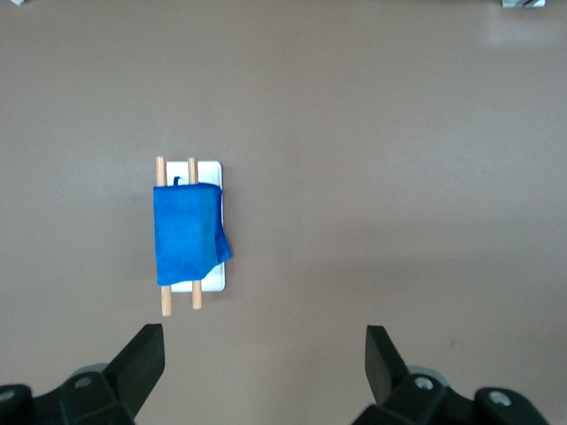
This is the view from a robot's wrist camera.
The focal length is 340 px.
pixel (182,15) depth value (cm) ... 61.6
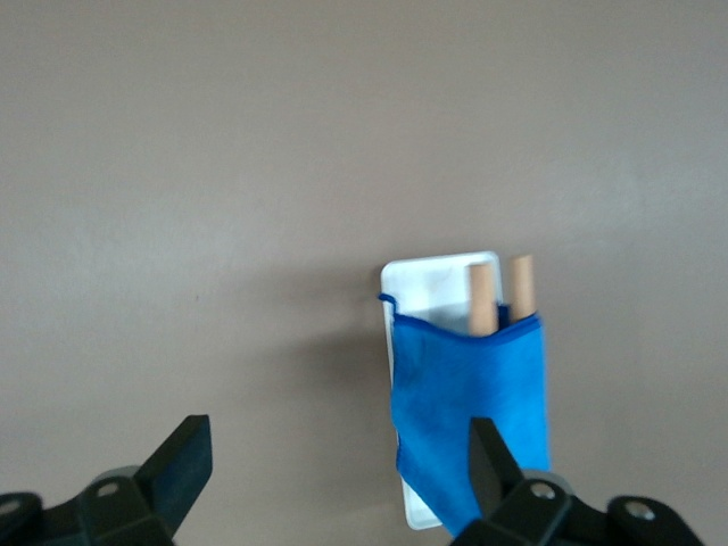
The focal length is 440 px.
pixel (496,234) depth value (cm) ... 40.6
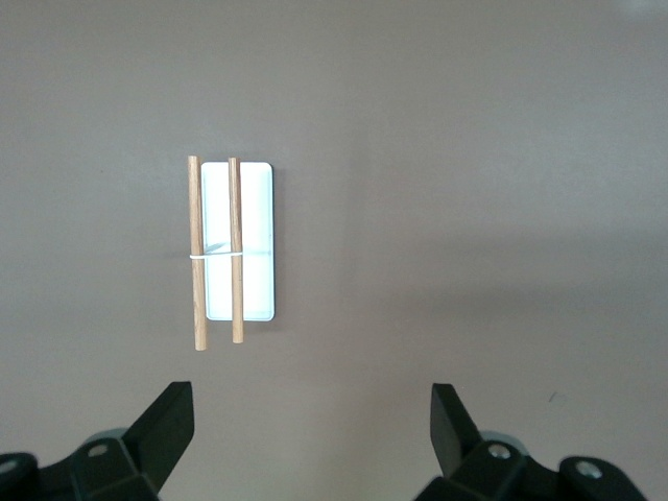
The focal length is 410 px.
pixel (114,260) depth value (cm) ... 62.0
